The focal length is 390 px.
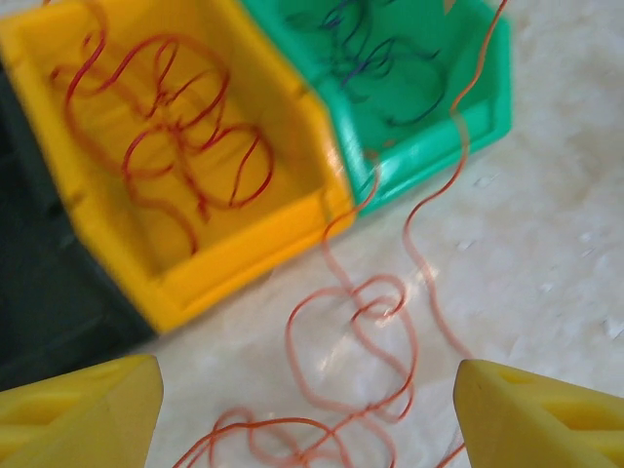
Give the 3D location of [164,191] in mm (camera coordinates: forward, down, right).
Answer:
(247, -29, -91)

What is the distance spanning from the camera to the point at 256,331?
220 mm

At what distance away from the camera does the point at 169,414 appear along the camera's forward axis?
0.666ft

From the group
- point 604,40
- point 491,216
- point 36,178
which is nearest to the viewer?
point 36,178

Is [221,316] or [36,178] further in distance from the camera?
[221,316]

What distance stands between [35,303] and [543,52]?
406mm

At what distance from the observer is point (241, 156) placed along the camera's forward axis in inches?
10.20

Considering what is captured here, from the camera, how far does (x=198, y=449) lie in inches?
7.76

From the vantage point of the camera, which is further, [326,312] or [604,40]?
[604,40]

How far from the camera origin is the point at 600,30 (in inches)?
12.50

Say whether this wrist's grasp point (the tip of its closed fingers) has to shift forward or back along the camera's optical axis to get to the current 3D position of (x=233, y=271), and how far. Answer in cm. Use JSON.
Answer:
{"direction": "forward", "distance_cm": 10.1}

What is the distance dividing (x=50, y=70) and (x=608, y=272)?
357mm

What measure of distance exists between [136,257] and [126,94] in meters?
0.146

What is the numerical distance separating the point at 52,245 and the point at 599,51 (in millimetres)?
430

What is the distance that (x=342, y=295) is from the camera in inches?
9.03

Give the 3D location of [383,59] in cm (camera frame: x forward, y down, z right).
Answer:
(28.3, -13.1, 5.8)

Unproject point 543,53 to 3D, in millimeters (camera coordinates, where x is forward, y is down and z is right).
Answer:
(307, -149, 193)

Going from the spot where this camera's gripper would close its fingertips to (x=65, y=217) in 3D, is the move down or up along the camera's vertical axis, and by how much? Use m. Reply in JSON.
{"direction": "up", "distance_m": 0.042}

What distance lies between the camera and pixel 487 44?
0.217m

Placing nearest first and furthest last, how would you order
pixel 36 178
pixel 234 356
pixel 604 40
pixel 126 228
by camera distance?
pixel 36 178
pixel 126 228
pixel 234 356
pixel 604 40

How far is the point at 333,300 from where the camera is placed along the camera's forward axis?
22.8cm

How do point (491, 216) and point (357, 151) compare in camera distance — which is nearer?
point (357, 151)

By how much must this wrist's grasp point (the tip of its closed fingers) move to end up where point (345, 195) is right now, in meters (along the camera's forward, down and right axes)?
(0.110, -0.056, 0.020)

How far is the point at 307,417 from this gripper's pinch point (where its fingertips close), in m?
0.127

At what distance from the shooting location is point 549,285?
235mm

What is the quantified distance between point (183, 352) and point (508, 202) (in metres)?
0.226

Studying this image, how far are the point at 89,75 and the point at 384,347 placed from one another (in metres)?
0.243
